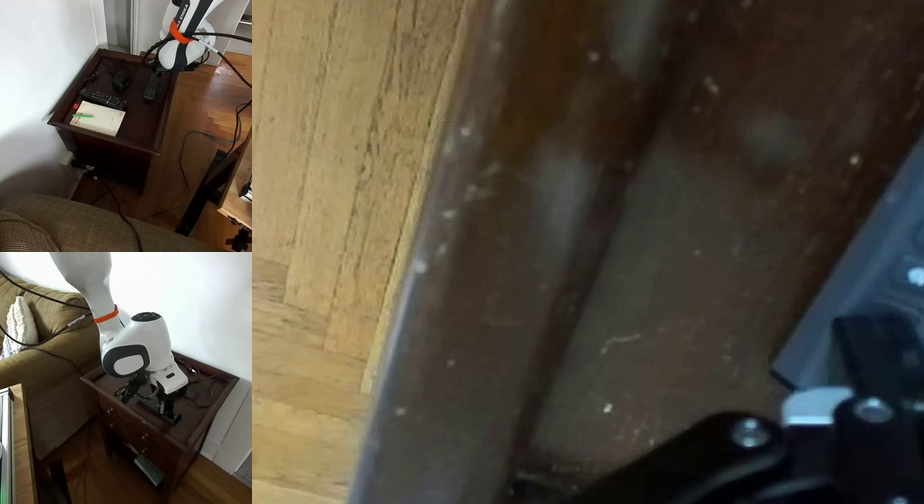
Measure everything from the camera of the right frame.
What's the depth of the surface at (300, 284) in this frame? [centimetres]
103.8 cm.
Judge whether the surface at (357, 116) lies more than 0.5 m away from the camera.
Yes.
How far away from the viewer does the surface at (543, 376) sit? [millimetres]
190 mm.
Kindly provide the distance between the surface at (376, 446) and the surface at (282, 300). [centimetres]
93.0 cm.
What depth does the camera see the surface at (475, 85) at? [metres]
0.131 m.
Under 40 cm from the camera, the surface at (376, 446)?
Yes.
